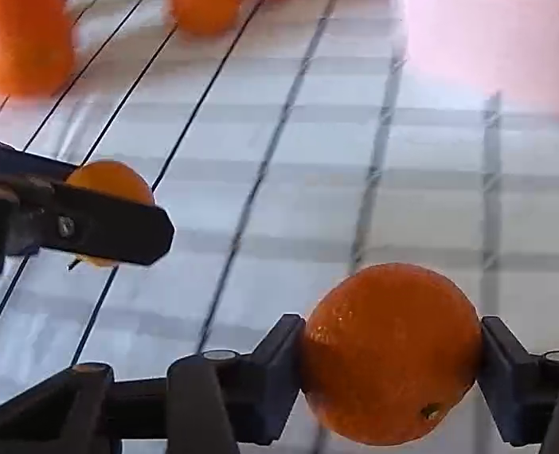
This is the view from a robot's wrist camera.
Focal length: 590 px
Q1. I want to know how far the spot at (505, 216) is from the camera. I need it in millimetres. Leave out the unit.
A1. 207

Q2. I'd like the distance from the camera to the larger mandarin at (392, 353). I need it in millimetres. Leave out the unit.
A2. 112

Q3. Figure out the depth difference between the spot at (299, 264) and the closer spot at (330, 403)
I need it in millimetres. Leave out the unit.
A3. 95

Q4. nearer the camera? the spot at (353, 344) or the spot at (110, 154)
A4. spot at (353, 344)

